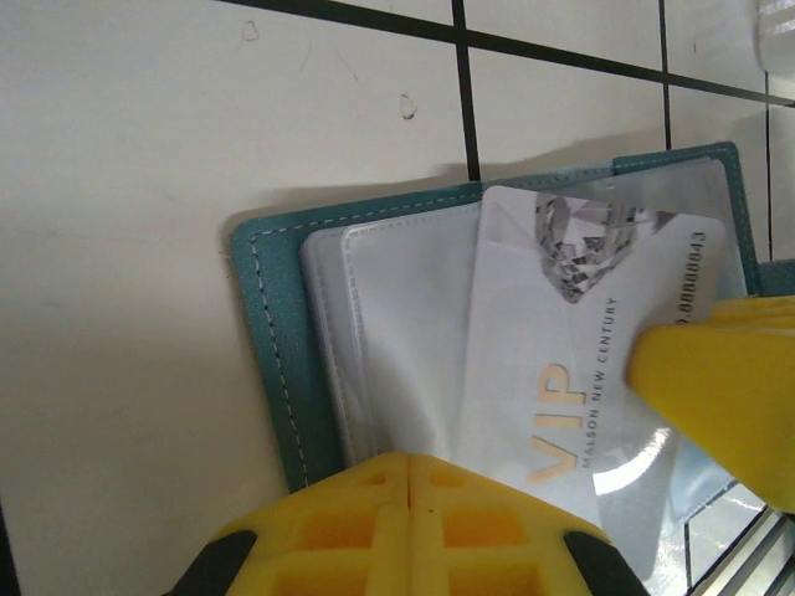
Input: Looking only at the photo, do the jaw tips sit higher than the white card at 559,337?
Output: No.
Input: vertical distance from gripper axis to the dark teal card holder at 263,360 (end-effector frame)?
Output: The dark teal card holder at 263,360 is 24 mm up.
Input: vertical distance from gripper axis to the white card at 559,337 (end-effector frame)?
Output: The white card at 559,337 is 17 mm up.
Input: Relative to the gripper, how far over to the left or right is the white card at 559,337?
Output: Looks like 35 mm to the right.
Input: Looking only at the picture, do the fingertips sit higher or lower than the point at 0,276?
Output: In the picture, the fingertips appear lower than the point at 0,276.
